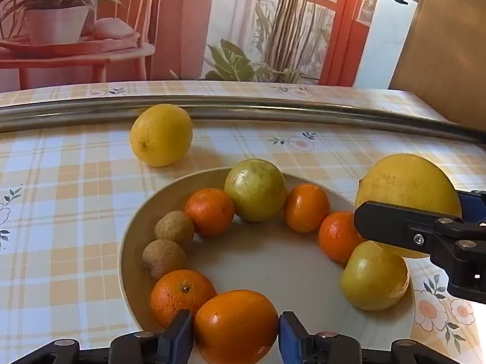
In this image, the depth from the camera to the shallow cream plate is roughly 25.9 centimetres.
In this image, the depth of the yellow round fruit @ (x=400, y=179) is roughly 16.7 centimetres.
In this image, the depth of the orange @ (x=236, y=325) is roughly 13.2 centimetres.
